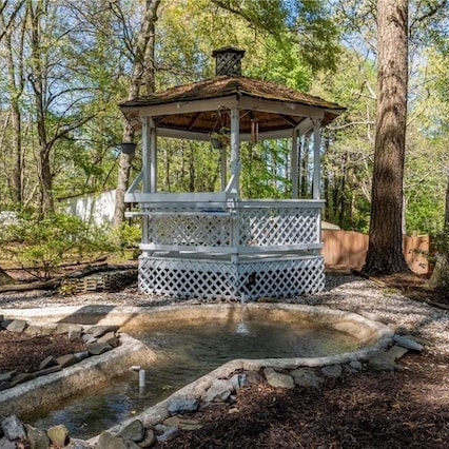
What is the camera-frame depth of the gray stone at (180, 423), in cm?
255.3
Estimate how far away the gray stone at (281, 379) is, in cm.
318.4
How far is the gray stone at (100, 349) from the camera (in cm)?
389.5
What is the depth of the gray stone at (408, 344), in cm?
408.2
